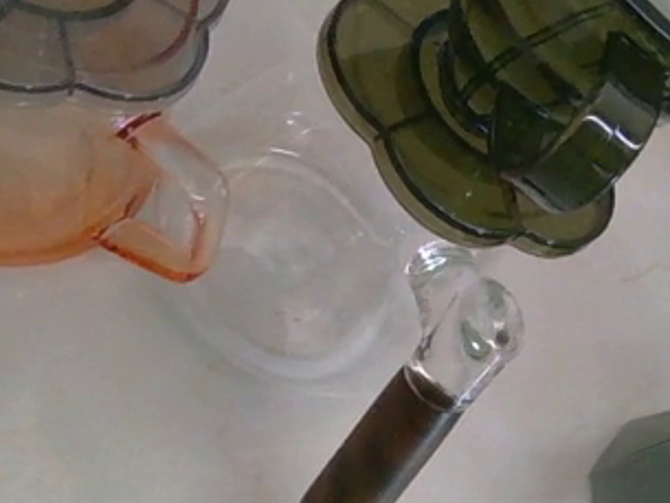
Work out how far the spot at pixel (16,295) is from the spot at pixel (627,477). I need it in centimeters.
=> 23.6
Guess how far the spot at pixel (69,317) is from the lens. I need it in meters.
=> 0.268
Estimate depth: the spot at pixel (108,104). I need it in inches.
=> 8.1
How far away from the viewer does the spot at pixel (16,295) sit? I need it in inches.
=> 10.3
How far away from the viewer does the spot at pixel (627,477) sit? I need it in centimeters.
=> 33.3
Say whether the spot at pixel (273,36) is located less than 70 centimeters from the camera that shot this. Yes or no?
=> yes
